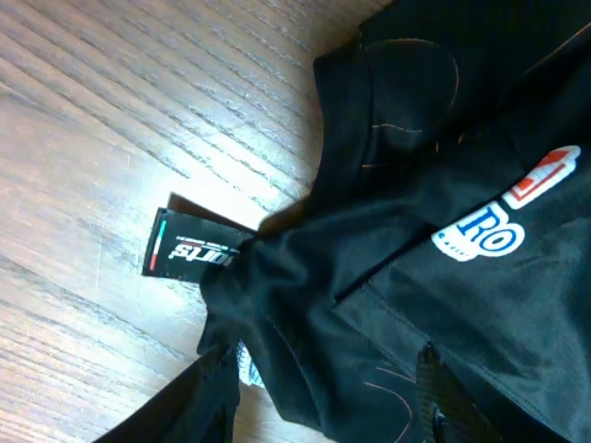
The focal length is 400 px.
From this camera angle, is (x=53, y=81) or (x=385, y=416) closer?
(x=53, y=81)

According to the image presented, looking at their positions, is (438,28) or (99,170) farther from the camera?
(99,170)

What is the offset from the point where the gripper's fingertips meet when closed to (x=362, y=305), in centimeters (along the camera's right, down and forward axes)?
(2.0, 0.0, 6.2)

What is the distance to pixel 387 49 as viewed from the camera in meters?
0.131

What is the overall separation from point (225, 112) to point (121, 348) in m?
0.114

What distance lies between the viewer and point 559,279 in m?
0.137

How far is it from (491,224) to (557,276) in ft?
0.108

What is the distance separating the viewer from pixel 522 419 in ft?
0.187

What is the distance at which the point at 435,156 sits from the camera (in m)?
0.137

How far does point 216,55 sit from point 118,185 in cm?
6.0

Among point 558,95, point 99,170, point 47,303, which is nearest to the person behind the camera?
point 558,95

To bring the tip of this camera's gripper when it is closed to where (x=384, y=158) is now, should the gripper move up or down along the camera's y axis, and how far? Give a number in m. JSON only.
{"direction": "up", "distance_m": 0.057}

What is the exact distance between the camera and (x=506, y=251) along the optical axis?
138 millimetres

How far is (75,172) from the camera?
15.3 centimetres

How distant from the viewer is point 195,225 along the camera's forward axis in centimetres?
15.7

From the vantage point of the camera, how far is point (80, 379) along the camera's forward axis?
188mm

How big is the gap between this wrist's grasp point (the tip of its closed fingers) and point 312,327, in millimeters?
73

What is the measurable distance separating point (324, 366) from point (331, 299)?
0.108 feet

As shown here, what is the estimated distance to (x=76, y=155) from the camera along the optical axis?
150mm

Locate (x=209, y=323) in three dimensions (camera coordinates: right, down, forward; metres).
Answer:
(-0.036, 0.043, 0.173)

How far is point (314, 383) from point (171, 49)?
141mm

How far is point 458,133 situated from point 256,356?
12.0 cm

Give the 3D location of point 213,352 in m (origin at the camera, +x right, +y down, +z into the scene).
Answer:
(-0.017, 0.028, 0.086)

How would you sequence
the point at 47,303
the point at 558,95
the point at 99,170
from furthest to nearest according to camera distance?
1. the point at 47,303
2. the point at 99,170
3. the point at 558,95

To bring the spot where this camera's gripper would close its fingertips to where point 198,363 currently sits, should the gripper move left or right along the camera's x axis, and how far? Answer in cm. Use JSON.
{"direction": "left", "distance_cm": 2.6}

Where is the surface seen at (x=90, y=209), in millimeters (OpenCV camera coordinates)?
(-77, -4, 158)
